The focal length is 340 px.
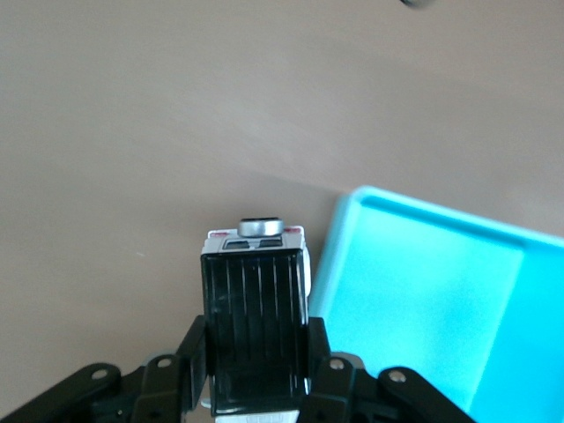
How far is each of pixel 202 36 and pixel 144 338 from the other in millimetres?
335

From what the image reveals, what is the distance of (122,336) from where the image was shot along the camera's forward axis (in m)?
0.383

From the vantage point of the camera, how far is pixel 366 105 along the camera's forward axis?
363mm

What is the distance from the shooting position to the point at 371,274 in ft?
1.254

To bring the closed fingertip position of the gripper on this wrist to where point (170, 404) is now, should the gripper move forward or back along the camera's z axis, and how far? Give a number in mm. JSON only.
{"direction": "back", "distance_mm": 73}

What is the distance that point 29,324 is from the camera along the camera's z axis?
14.87 inches

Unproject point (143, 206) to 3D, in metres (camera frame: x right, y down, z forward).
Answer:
(-0.152, -0.007, 0.367)

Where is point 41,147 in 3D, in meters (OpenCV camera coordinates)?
(-0.256, -0.069, 0.356)

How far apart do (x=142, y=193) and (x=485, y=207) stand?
378 mm

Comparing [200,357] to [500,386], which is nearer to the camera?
[200,357]

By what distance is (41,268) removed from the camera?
371mm

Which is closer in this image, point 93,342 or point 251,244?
point 251,244

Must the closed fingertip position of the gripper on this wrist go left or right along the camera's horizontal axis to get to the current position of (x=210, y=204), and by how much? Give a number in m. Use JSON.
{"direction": "left", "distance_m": 0.069}

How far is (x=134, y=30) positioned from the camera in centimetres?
34.6

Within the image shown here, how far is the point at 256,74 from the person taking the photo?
0.355m

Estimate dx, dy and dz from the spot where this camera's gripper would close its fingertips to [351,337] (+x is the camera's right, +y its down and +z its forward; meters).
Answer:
(0.088, 0.083, 0.226)

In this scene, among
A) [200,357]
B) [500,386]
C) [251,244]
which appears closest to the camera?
[200,357]

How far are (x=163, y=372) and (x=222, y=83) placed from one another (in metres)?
0.309

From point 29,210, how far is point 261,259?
342 mm

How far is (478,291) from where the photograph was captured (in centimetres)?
38.9

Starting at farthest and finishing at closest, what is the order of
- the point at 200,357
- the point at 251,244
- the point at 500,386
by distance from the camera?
the point at 500,386 → the point at 251,244 → the point at 200,357

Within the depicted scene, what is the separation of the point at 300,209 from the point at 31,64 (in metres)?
0.316

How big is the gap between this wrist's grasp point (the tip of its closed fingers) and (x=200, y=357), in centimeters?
3.7

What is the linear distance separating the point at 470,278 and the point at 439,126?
0.176 meters

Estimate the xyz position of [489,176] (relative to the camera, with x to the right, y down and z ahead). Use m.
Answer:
(0.228, -0.040, 0.376)

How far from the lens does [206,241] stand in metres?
0.159

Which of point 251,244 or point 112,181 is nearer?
point 251,244
